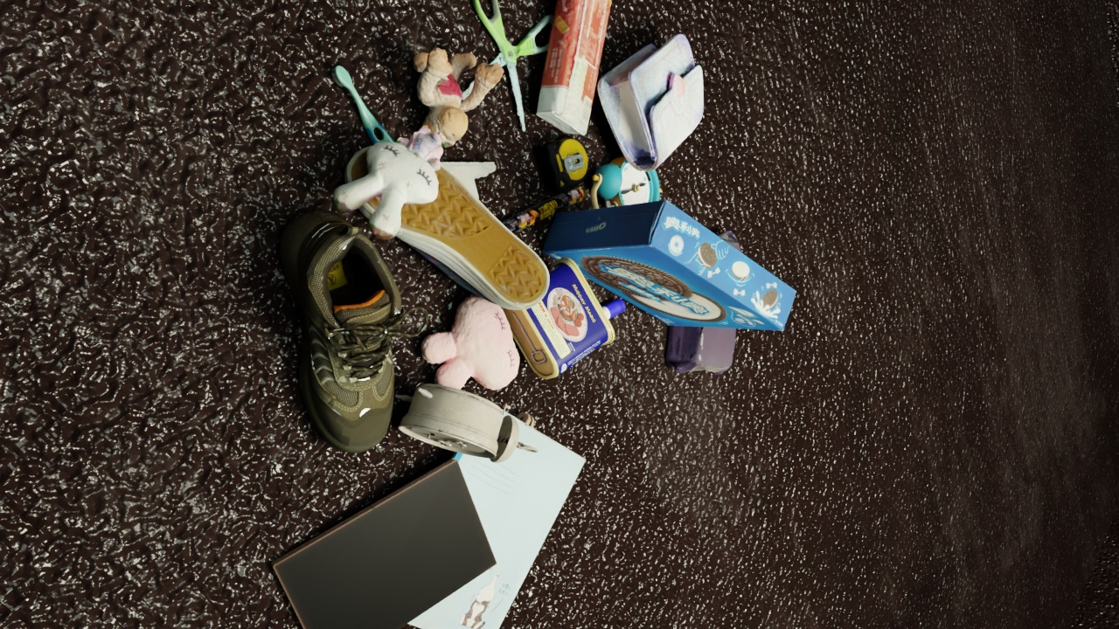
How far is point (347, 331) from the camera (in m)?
0.695
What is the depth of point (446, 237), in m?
0.789
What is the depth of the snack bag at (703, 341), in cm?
112.1
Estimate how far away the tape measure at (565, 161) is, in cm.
95.1
